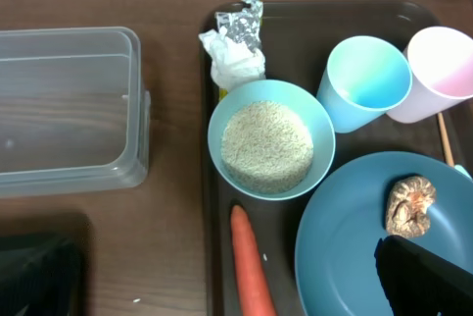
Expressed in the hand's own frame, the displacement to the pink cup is 21.8 cm to the right, 0.5 cm up and 24.7 cm forward.
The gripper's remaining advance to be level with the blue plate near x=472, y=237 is 15.6 cm.
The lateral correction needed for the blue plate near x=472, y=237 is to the right.
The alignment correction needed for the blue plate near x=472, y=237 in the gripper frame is 23.0 cm to the right and 14.1 cm down.
